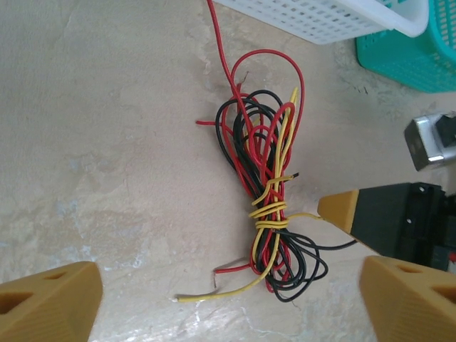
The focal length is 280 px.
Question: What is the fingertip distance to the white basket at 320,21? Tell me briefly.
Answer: That's about 10.6 inches.

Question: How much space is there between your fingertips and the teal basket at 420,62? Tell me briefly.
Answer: Roughly 14.6 inches.

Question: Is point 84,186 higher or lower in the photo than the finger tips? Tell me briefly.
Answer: In the photo, point 84,186 appears higher than the finger tips.

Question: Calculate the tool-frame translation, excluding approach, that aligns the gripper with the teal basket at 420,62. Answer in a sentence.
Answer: Move the gripper 9.2 inches to the right and 1.7 inches up.

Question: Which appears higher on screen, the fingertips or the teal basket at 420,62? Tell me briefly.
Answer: In the photo, the teal basket at 420,62 appears higher than the fingertips.

